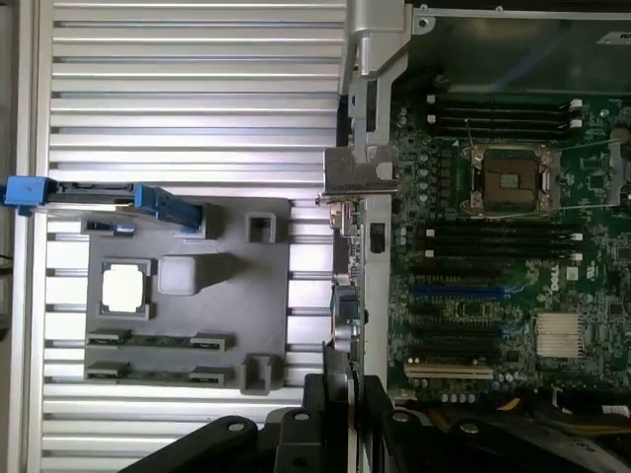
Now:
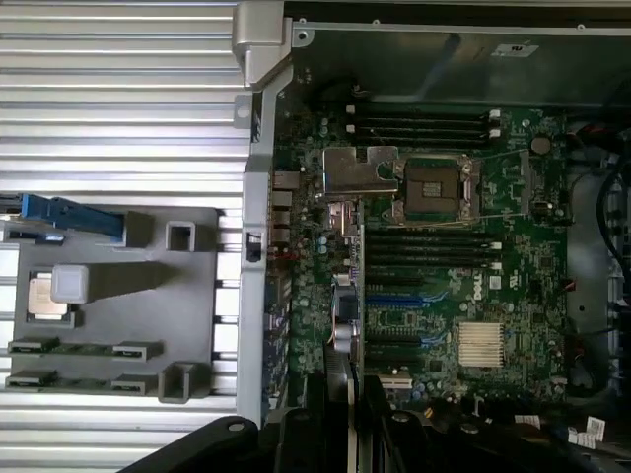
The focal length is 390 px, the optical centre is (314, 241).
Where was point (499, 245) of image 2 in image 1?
[580, 237]
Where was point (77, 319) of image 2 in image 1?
[151, 311]
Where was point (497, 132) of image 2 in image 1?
[578, 122]
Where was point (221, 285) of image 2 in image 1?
[293, 276]
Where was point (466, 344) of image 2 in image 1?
[545, 335]
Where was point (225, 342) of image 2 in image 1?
[297, 334]
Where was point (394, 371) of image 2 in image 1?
[475, 361]
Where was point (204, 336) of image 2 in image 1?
[278, 328]
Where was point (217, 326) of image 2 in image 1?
[290, 318]
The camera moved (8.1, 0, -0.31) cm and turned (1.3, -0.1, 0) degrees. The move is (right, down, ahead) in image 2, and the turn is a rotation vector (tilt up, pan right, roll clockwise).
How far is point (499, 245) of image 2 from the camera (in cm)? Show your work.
Same point in image 1: (580, 237)
Lens distortion: small
With the camera's turn undone = (580, 237) rotated by (-1.3, 0.1, 0) degrees = (581, 246)
Disparity in x = 581 - 499 = 82 px
Pixels from centre = 581 - 314 = 267 px
Depth = (focal length × move right - pixels from centre × move ahead) / disparity = (390 × 8.1 - 267 × (-0.31)) / 82 = (3159 - (-82.77)) / 82 = 3241.77 / 82 = 39.5 cm
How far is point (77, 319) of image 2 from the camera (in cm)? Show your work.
Same point in image 1: (151, 311)
Lens distortion: small
With the camera's turn undone = (151, 311) rotated by (-1.3, 0.1, 0) degrees = (151, 320)
Disparity in x = 151 - 77 = 74 px
Pixels from centre = 151 - 314 = -163 px
Depth = (focal length × move right - pixels from centre × move ahead) / disparity = (390 × 8.1 - (-163) × (-0.31)) / 74 = (3159 - 50.53) / 74 = 3108.47 / 74 = 42.0 cm
